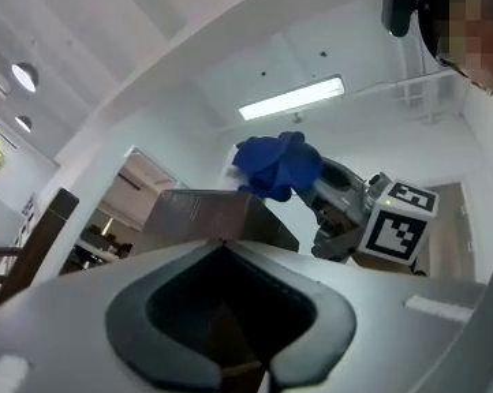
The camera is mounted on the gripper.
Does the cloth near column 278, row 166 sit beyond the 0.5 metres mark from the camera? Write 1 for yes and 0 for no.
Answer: 0
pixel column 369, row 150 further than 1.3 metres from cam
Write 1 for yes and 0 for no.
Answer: 1
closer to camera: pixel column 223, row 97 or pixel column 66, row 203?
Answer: Pixel column 66, row 203
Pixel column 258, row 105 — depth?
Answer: 2.14 metres
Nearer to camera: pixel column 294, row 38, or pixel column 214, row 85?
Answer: Pixel column 294, row 38
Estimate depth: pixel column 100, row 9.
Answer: 1.72 metres
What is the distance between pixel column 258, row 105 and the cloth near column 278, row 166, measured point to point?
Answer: 2.11 metres
